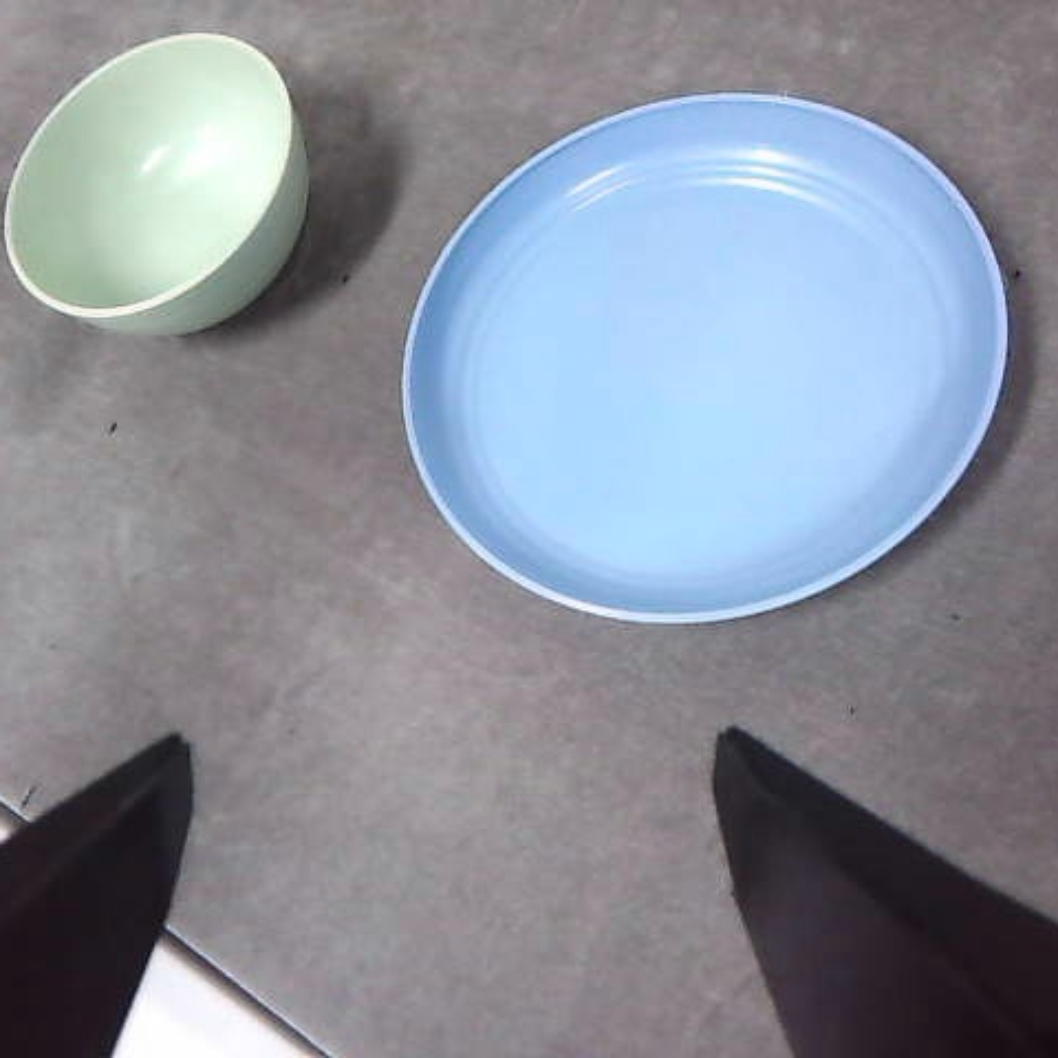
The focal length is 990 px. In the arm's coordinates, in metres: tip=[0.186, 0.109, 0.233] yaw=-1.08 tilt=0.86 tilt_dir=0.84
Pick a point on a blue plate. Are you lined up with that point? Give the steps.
Blue plate: at (706, 351)
Where the gripper would land if it went straight down: (697, 891)
Gap right in the picture ≈ 0.021 m
Gap up in the picture ≈ 0.182 m
Picture right, in the arm's axes = (cos(yaw), sin(yaw)) = (cos(-1.08), sin(-1.08)) = (0.471, -0.882)
Picture up, in the arm's axes = (-sin(yaw), cos(yaw)) = (0.882, 0.471)
Move = gap right × picture right + gap up × picture up = 0.021 × (0.471, -0.882) + 0.182 × (0.882, 0.471) = (0.170, 0.067) m
Target = tip + move = (0.186, 0.109) + (0.170, 0.067) = (0.356, 0.176) m
Distance to move = √(0.170² + 0.067²) = 0.183 m
Lined up (within 0.02 m)? 0.183 ≥ 0.02, so no
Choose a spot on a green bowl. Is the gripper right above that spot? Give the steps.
Green bowl: at (157, 197)
Where the gripper would land if it went straight down: (697, 891)
Gap right in the picture ≈ -0.213 m
Gap up in the picture ≈ 0.301 m
Picture right, in the arm's axes = (cos(yaw), sin(yaw)) = (cos(-1.08), sin(-1.08)) = (0.471, -0.882)
Picture up, in the arm's axes = (-sin(yaw), cos(yaw)) = (0.882, 0.471)
Move = gap right × picture right + gap up × picture up = -0.213 × (0.471, -0.882) + 0.301 × (0.882, 0.471) = (0.165, 0.330) m
Target = tip + move = (0.186, 0.109) + (0.165, 0.330) = (0.351, 0.439) m
Distance to move = √(0.165² + 0.330²) = 0.369 m
Lined up (within 0.02 m)? 0.369 ≥ 0.02, so no
